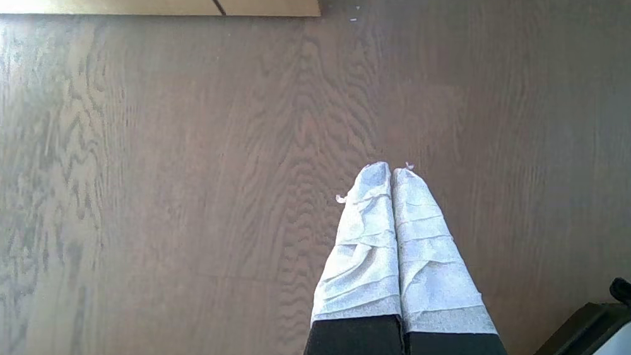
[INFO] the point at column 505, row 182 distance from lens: 0.61 m
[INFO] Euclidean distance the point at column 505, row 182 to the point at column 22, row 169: 0.78 m
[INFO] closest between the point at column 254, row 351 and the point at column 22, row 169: The point at column 254, row 351
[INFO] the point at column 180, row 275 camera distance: 0.66 m
